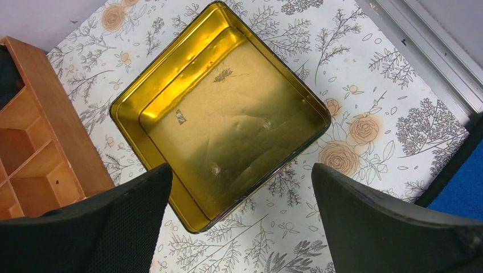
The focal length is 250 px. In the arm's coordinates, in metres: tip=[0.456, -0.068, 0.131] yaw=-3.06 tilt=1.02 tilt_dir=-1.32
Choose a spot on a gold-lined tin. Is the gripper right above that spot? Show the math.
Gold-lined tin: pixel (217, 114)
Spot straight below the gripper: (272, 169)
Offset right in the picture ≈ -0.064 m
Offset up in the picture ≈ 0.063 m
Picture right, in the arm's axes = (cos(yaw), sin(yaw)) = (cos(-3.06), sin(-3.06)) = (-0.997, -0.082)
Picture up, in the arm's axes = (-sin(yaw), cos(yaw)) = (0.082, -0.997)
Move = offset right · picture right + offset up · picture up = -0.064 · (-0.997, -0.082) + 0.063 · (0.082, -0.997) = (0.069, -0.058) m
New position = tip + move = (0.456, -0.068) + (0.069, -0.058) = (0.525, -0.126) m
Length of the move = √(0.069² + (-0.058)²) = 0.090 m
Lined up (within 0.02 m)? 0.090 ≥ 0.02, so no
